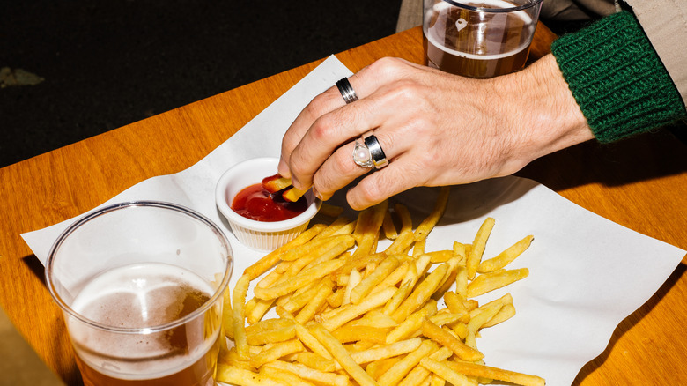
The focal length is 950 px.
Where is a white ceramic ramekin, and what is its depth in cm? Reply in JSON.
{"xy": [252, 226], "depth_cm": 62.7}
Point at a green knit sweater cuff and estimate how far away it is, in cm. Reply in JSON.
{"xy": [618, 77], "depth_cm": 58.4}
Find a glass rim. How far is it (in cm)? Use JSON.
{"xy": [140, 204], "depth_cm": 49.7}
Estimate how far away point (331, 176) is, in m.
0.59
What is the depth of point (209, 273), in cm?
49.5
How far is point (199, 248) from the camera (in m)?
0.50
